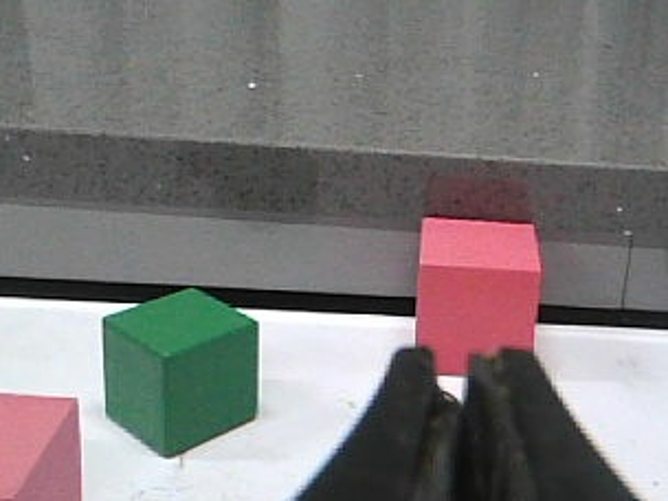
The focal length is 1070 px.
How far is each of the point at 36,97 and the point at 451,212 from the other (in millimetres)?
242

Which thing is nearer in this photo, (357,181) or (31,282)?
(357,181)

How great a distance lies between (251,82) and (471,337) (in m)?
0.24

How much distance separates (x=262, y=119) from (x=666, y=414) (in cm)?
26.9

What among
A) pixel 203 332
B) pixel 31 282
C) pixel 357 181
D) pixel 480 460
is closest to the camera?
pixel 480 460

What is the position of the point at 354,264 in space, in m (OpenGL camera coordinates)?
(0.012, -0.008, -0.603)

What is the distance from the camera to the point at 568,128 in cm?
61.1

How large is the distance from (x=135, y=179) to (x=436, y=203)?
15.8 cm

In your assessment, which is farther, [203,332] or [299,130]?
[299,130]

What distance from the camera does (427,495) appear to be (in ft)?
0.30

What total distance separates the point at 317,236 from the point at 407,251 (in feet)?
0.16

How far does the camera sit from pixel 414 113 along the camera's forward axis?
0.63m

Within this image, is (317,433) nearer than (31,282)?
Yes

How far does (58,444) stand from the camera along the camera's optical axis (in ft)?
1.29

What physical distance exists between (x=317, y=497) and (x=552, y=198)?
0.49 m

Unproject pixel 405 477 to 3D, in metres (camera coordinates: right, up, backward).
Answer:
(0.006, -0.019, -0.091)

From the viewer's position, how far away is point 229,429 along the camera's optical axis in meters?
0.49

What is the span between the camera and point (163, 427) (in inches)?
18.50

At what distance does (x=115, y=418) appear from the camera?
49.9 cm

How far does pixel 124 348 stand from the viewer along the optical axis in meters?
0.48

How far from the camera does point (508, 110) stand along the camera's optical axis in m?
0.64

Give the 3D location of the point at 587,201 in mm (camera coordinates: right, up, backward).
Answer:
(134, 26, -561)

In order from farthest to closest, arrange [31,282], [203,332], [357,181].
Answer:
[31,282] → [357,181] → [203,332]
